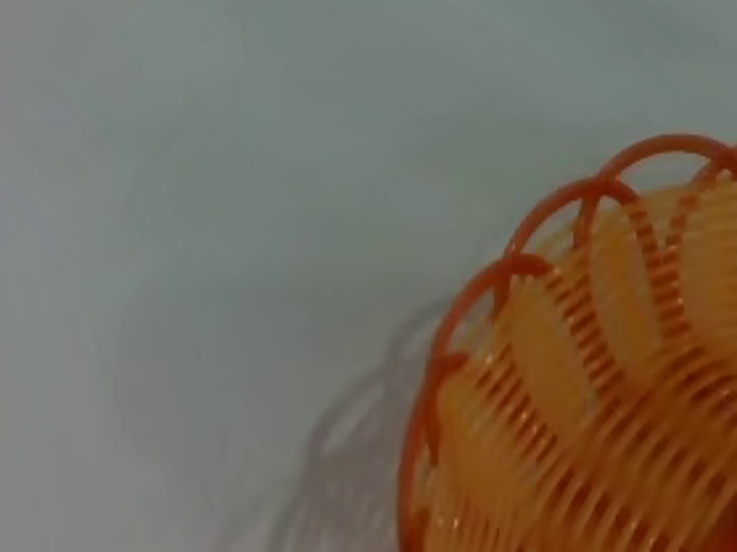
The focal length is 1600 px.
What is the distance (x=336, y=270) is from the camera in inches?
13.47

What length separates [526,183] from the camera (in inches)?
14.74

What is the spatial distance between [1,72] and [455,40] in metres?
0.113

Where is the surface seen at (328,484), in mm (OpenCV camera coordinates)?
(-8, 40, 308)

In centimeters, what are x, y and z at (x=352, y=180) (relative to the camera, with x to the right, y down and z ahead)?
(-0.4, -2.1, 36.1)

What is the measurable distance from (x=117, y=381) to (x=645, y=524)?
0.341 ft

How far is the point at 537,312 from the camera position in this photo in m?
0.294

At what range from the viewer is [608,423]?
1.011 feet

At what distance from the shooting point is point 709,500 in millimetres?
309

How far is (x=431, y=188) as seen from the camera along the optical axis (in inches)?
14.37

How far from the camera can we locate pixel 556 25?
415 mm

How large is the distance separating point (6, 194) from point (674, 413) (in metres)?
0.142

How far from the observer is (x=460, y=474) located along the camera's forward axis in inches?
10.68

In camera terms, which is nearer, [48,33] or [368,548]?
[368,548]

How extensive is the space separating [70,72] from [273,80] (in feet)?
0.152

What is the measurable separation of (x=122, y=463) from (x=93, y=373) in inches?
0.81

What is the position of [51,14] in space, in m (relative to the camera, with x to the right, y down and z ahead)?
(-0.072, -0.060, 0.370)

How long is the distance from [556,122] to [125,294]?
0.401 feet

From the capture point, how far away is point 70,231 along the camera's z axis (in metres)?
0.331

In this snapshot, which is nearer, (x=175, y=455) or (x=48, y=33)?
(x=175, y=455)
